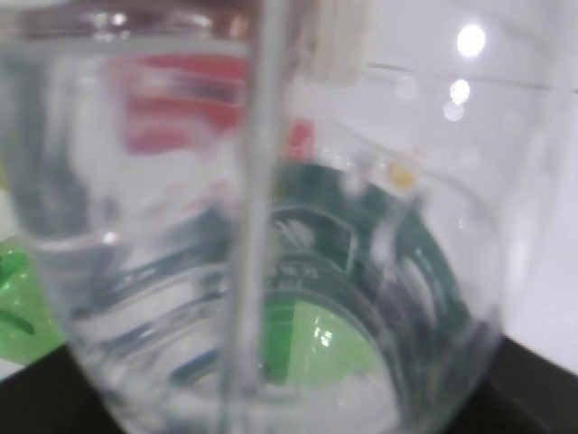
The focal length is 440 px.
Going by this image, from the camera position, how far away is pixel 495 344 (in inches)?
3.11

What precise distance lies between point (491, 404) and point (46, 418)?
0.060 m

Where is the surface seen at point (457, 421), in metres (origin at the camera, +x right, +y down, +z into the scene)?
(0.028, 0.037, 0.075)

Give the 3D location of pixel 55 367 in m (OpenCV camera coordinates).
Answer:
(-0.038, 0.027, 0.072)

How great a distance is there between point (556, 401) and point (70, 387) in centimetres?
6.9

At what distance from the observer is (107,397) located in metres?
0.071

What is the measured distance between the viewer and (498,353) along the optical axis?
75 millimetres

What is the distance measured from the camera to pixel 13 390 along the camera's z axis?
0.214ft

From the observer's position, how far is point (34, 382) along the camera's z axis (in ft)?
0.223

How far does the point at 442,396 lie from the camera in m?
0.082

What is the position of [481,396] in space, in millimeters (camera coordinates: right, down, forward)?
(28, 29, 66)

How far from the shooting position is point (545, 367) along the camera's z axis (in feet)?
0.233

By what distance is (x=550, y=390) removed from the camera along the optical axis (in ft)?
0.209

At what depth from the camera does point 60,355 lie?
0.075m
